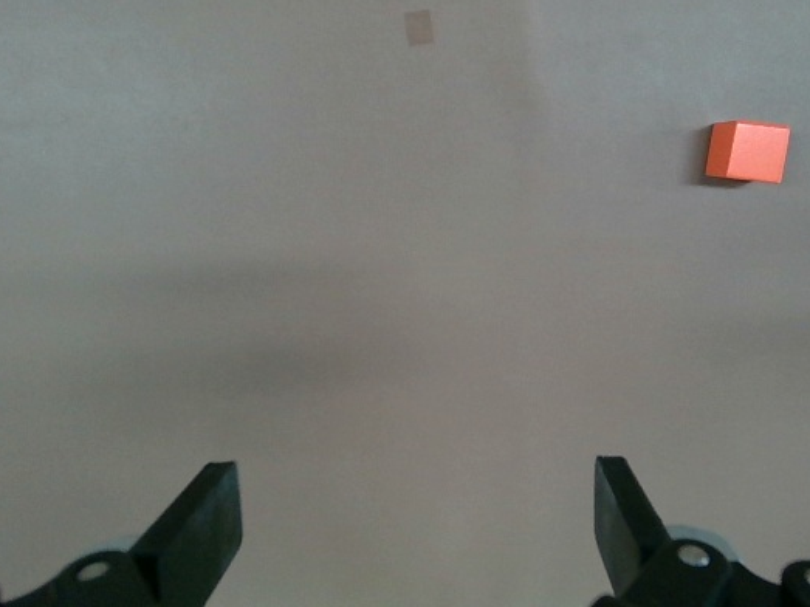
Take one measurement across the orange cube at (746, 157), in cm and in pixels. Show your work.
Physical span ~ 5.1 cm
Opposite edges: (744, 180), (752, 120)
Span in pixels = sqrt((752 - 744)**2 + (180 - 120)**2) = 61 px
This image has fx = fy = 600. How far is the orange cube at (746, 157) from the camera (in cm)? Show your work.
Depth = focal length * physical span / span in pixels = 600 * 5.1 / 61 = 50.2 cm
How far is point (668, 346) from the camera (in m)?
0.589
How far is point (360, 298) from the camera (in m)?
0.581
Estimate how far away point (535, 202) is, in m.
0.568
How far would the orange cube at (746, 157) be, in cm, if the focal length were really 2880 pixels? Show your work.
Depth = focal length * physical span / span in pixels = 2880 * 5.1 / 61 = 240.8 cm
